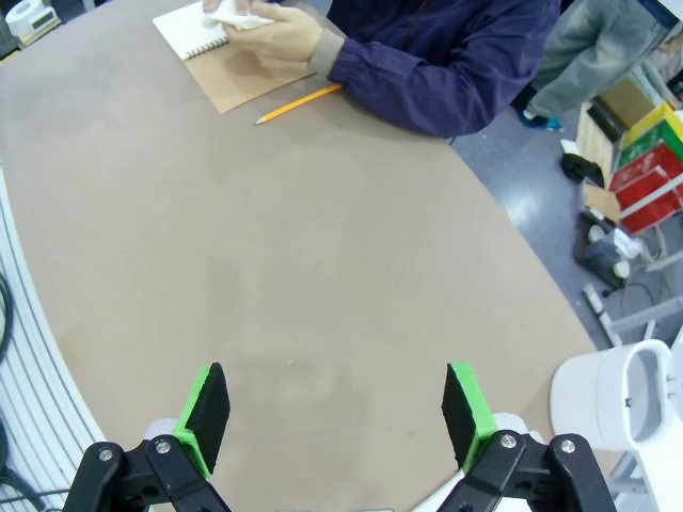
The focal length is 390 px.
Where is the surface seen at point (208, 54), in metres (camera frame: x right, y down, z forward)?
(-0.209, -0.329, 0.521)

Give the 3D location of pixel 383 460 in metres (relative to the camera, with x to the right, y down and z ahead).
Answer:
(0.046, 0.219, 0.396)

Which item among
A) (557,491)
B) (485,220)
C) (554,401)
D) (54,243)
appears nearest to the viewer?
(557,491)

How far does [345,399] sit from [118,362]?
257 millimetres

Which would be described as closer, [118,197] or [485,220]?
[118,197]

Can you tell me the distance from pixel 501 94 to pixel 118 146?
53.9 centimetres

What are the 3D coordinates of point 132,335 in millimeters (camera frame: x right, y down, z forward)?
(-234, 79, 385)

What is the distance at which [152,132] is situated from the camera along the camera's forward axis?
464mm

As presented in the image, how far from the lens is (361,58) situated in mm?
460

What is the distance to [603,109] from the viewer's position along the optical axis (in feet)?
6.456

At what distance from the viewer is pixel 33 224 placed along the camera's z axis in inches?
15.50

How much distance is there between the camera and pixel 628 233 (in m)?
1.705

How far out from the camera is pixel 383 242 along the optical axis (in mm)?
476

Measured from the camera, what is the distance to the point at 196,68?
0.509 metres

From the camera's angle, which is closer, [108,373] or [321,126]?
[108,373]

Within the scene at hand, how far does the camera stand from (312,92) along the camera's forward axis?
530 millimetres

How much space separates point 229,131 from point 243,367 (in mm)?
305

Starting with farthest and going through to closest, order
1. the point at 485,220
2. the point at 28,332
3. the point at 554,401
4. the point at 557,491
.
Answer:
the point at 485,220 > the point at 554,401 > the point at 28,332 > the point at 557,491

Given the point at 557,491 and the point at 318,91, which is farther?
the point at 318,91

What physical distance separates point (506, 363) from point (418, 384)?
12.6cm

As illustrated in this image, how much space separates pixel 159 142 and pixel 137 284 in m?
0.195

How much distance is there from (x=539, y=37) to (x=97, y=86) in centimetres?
67.3

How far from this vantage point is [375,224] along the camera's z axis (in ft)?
1.579
